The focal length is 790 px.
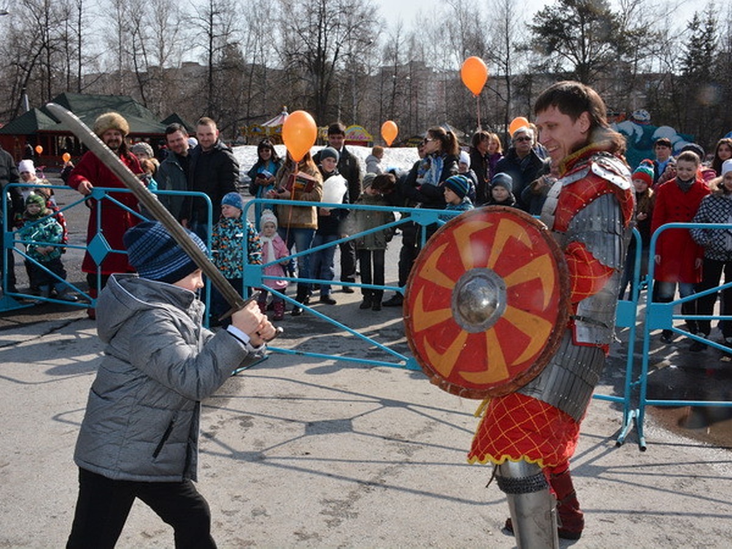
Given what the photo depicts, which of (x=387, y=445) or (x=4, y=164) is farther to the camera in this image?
(x=4, y=164)

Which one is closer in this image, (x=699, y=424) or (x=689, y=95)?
(x=699, y=424)

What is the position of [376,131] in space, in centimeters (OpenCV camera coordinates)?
(83, -1108, 6125)

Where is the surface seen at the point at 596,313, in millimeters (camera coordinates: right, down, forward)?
(768, 129, 2631)

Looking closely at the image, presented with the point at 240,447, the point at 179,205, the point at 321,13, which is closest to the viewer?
the point at 240,447

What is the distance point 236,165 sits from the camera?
728 cm

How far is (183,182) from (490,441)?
5.32 meters

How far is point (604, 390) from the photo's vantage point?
18.4 feet

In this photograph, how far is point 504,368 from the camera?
8.36ft

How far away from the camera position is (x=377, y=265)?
7.93 m

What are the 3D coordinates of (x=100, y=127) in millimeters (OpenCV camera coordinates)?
(-2192, -1216, 6523)

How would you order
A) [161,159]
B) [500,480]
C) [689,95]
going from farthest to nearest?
[689,95] > [161,159] > [500,480]

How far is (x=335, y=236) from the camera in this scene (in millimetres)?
8031

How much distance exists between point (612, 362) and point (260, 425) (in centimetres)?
320

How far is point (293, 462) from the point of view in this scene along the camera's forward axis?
4.08 meters

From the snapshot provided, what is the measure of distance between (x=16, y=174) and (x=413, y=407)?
5050 mm

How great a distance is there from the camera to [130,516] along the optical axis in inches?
135

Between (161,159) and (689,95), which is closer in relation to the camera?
(161,159)

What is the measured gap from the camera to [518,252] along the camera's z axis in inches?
101

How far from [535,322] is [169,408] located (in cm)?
117

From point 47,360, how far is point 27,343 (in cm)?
61

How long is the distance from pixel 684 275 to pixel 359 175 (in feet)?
12.0

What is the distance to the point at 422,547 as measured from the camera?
3242mm
